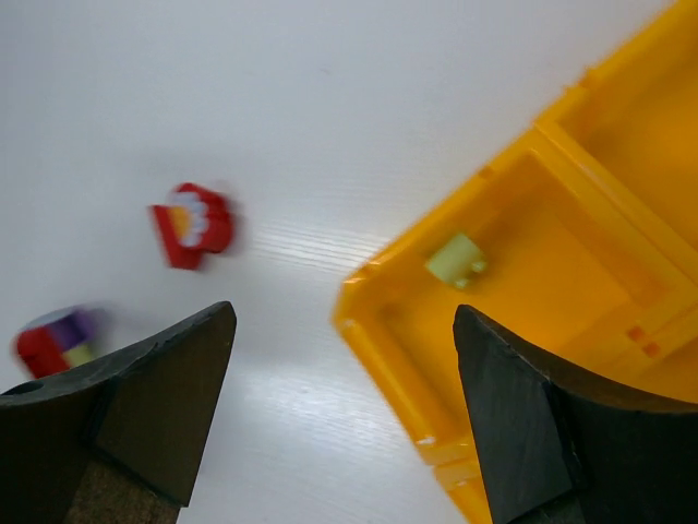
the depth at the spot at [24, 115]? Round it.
I'd estimate 20 inches.
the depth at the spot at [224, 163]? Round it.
I'd estimate 16 inches.
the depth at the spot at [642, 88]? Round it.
I'd estimate 11 inches.
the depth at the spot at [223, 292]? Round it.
I'd estimate 15 inches.
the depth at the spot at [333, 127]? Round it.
I'd estimate 14 inches.
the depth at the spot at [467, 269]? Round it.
I'd estimate 11 inches.
